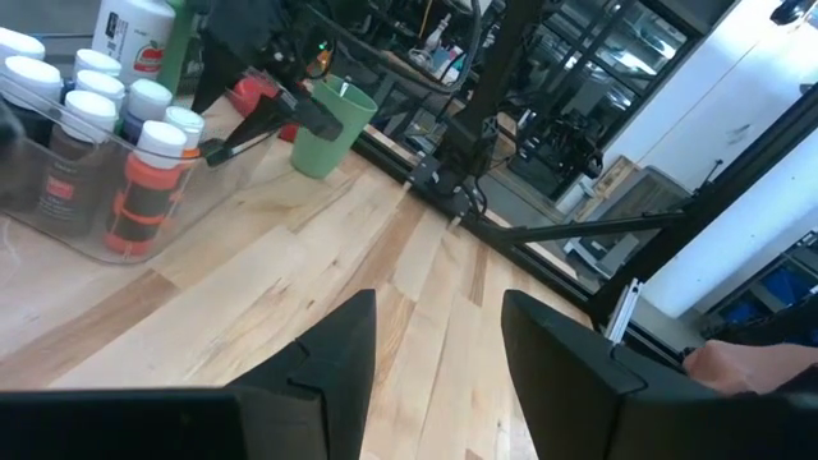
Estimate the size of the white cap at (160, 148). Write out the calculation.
Real size ≈ 3.0 cm
Opposite edges: (155, 166), (167, 124)
Apparent size = √((167 − 155)² + (166 − 124)²) = 44 px
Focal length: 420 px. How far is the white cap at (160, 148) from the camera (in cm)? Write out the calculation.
Distance from the camera = focal length × real size ÷ apparent size = 420 × 3.0 ÷ 44 = 28.6 cm
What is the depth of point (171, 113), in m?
0.30
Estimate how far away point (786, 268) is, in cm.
354.7
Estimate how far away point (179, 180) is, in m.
0.30
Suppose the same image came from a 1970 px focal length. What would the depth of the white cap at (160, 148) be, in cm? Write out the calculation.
Distance from the camera = focal length × real size ÷ apparent size = 1970 × 3.0 ÷ 44 = 134.3 cm
